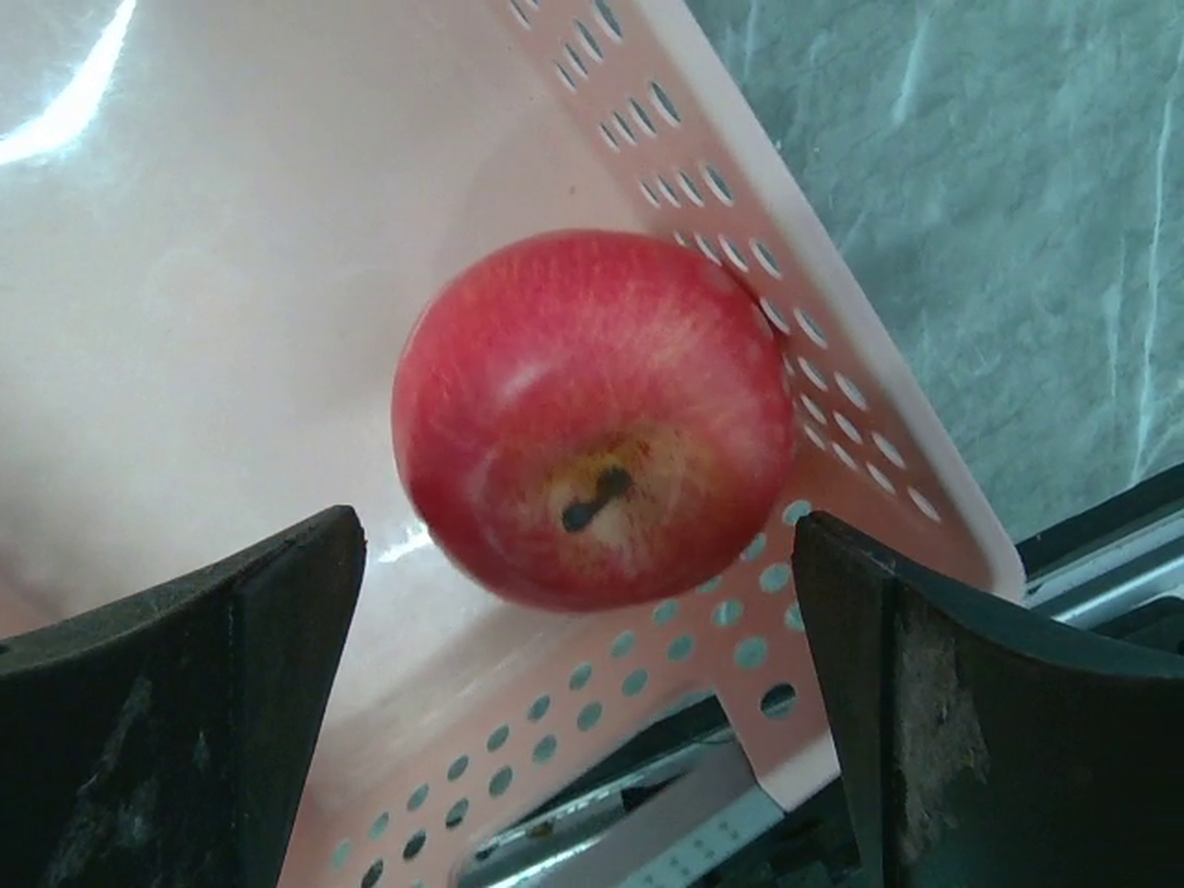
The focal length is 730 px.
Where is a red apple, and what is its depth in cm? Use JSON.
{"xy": [594, 407], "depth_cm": 12.3}
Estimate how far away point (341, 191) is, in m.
0.168
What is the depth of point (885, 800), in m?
0.102
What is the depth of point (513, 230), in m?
0.177
